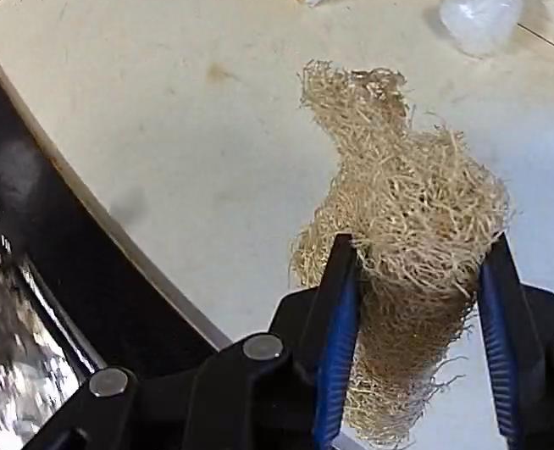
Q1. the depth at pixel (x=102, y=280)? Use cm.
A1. Maybe 34.4 centimeters.

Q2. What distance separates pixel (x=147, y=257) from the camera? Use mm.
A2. Pixel (x=147, y=257) sits about 352 millimeters away.

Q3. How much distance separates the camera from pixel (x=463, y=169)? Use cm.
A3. The depth is 12.8 centimeters.

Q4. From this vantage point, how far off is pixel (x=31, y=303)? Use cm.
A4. About 33.5 centimeters.

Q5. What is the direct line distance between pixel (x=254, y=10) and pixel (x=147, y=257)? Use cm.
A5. Best guess: 23.2 centimeters.

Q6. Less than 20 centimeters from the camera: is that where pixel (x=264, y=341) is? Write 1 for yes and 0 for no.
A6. 1

